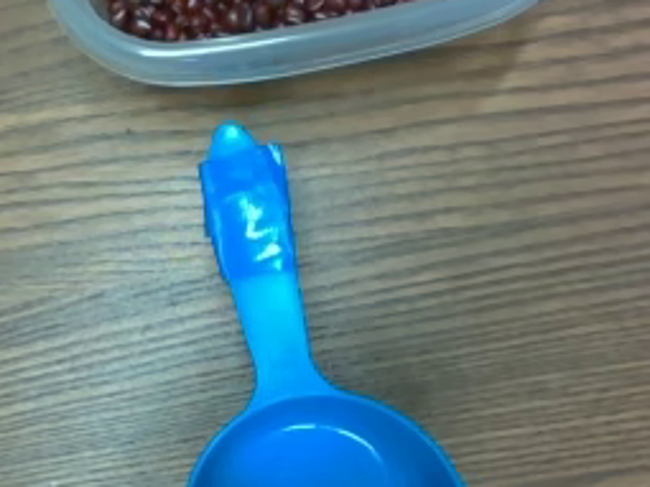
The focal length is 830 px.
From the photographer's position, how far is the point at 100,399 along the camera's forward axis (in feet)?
0.97

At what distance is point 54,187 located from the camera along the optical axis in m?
0.30

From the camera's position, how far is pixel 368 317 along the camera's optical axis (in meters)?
0.31

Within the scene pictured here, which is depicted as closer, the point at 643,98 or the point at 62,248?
the point at 62,248

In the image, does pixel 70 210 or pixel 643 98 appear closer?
pixel 70 210

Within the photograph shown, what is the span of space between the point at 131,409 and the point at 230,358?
0.04m

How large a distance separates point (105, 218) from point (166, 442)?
8.7cm

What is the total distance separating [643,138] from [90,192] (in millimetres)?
199

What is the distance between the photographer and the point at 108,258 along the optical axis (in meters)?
0.30

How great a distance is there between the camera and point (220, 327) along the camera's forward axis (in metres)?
0.30

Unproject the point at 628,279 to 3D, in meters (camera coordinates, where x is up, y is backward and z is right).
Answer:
(-0.013, -0.322, 0.102)

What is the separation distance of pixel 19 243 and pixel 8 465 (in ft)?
0.28

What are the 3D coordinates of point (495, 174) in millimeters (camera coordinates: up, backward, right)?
(24, -322, 58)

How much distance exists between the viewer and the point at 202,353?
303 mm

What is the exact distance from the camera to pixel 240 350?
0.30 meters

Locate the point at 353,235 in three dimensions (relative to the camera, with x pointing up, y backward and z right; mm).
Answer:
(3, -314, 8)

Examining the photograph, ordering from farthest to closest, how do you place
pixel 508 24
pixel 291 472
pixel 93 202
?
pixel 508 24 > pixel 93 202 > pixel 291 472

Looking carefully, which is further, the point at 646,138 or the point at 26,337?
the point at 646,138

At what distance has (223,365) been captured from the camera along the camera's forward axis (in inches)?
11.94

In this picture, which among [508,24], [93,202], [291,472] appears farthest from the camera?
[508,24]

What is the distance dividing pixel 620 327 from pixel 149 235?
16.9 cm

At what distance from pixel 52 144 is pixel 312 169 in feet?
0.33

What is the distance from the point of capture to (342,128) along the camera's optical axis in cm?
31.8
